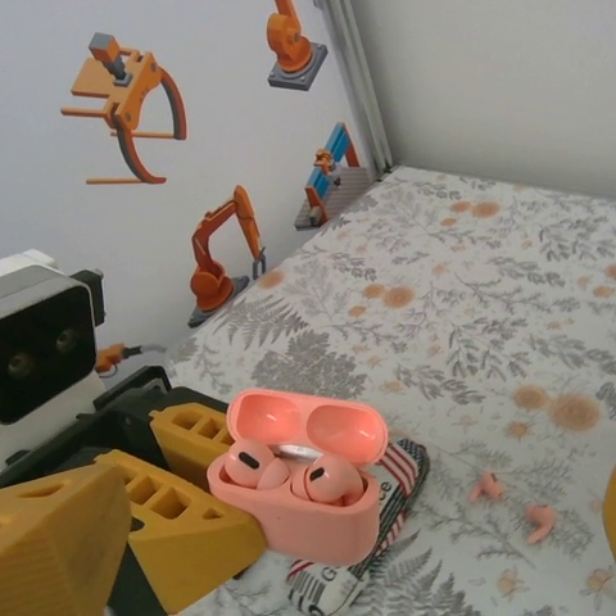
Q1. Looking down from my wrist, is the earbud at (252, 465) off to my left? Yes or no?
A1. Yes

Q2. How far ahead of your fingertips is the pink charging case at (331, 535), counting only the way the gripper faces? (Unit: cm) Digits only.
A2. 4.1

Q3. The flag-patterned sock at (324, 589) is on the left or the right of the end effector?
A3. left

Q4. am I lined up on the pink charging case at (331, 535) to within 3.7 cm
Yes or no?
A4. No

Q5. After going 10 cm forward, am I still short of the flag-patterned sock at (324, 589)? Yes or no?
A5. Yes

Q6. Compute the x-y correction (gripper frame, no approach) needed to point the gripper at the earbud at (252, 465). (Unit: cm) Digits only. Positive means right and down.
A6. (-3.7, 4.8)

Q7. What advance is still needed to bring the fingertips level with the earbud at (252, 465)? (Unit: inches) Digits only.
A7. 2.2

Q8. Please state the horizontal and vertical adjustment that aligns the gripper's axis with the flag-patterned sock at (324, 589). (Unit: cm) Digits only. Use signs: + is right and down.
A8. (-3.0, 28.4)

